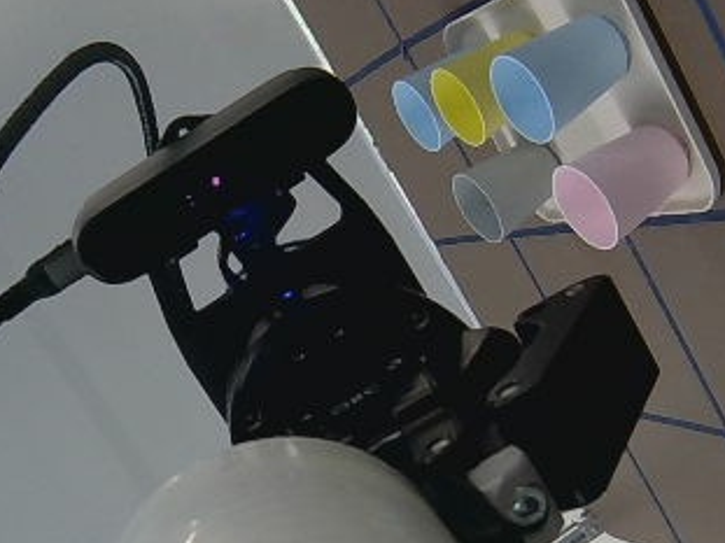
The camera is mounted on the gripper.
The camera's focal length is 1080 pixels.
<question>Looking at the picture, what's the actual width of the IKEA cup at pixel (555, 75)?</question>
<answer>6.4 cm</answer>
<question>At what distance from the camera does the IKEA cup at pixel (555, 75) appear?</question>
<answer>81.3 cm</answer>
